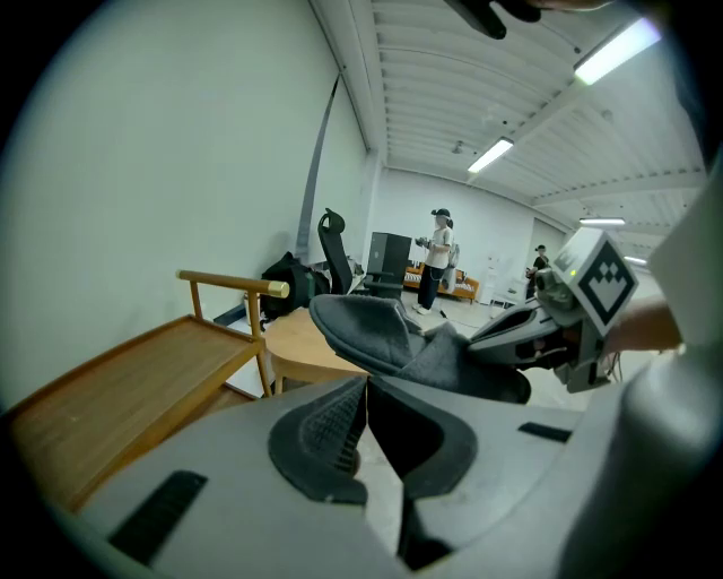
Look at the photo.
Input: So how far is pixel (264, 158) from the slipper at pixel (379, 334)?
Output: 1.09 m
Input: Tell me the distance between the camera and pixel (406, 137).
Output: 2.38 m
Input: What's the depth of pixel (504, 348) in this frame?
Output: 0.14 m
Input: How much distance separates the camera from the slipper at pixel (379, 334)?
Output: 0.18 m
Input: Guess how far pixel (420, 180) is from the lens.
Output: 3.33 m
Input: What's the depth of pixel (390, 230) in this frame?
Output: 3.64 m
Input: What distance separates pixel (521, 294) from the camera?
Output: 3.15 m
